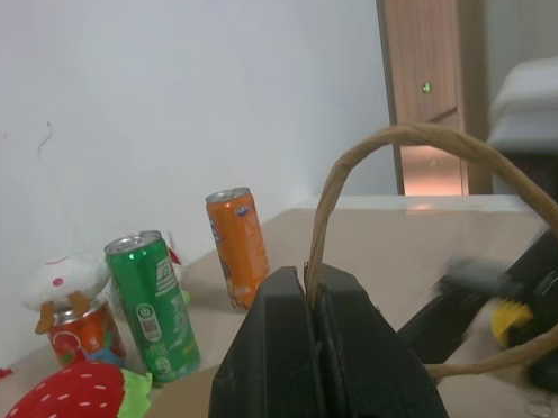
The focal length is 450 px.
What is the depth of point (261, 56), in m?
0.830
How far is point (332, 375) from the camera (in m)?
0.063
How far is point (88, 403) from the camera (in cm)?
35.4
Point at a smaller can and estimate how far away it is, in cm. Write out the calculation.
Pixel: (232, 208)
Edge pixels: (219, 253), (262, 242)
Apparent span = √((262 - 219)² + (253 - 242)²) = 44 px
Actual span ≈ 5.2 cm
Distance from the camera = focal length · actual span / apparent span = 450 · 5.2 / 44 = 53.2 cm
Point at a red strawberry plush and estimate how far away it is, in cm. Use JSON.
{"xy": [72, 414], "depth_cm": 34.8}
